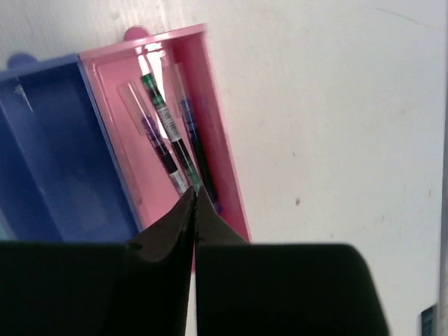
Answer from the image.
Distance from the fingertips to the magenta-pink tray at 135,162: 121 millimetres.
Relative to my fingers, the thin pens at 169,125 are on my left.
The thin pens at 169,125 lie at roughly 246 millimetres from the camera.
